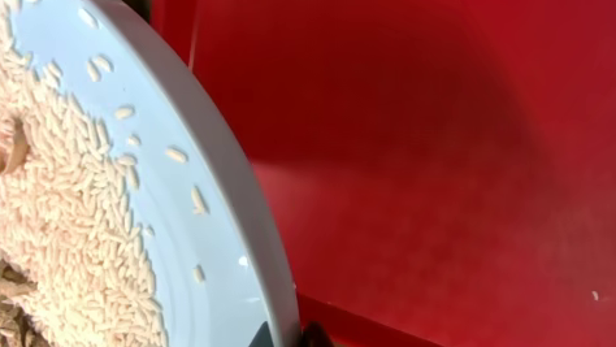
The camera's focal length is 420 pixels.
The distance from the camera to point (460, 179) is 207 millimetres.
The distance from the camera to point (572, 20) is 167 millimetres.
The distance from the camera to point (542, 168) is 196 millimetres.
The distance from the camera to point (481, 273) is 229 millimetres.
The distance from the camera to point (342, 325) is 259 millimetres.
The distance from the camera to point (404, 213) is 223 millimetres.
